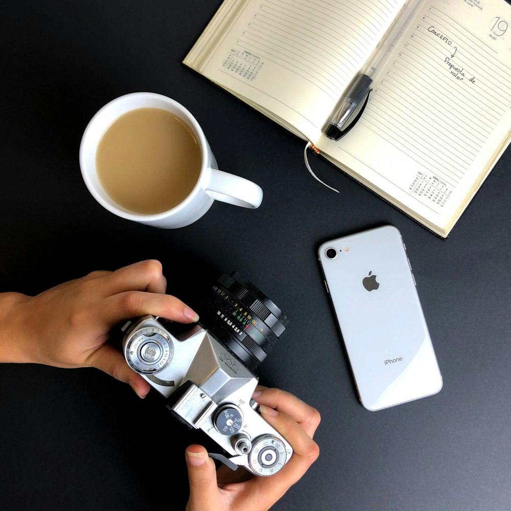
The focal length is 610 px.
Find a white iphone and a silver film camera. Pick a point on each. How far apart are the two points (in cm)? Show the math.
White iphone: at (379, 317), depth ≈ 47.1 cm
Silver film camera: at (216, 371), depth ≈ 36.6 cm
Offset across the image ≈ 12.2 cm
Depth offset = 47.1 - 36.6 = 10.5 cm
Distance = sqrt(offset across the image^2 + depth offset^2) = sqrt(12.2^2 + 10.5^2) = 16.1 cm
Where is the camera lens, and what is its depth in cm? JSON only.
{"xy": [242, 318], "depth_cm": 40.3}
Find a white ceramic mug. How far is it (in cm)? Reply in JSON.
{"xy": [202, 187], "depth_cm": 39.3}
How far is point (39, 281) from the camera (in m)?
0.473
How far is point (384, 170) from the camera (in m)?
0.446
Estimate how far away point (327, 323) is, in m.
0.469
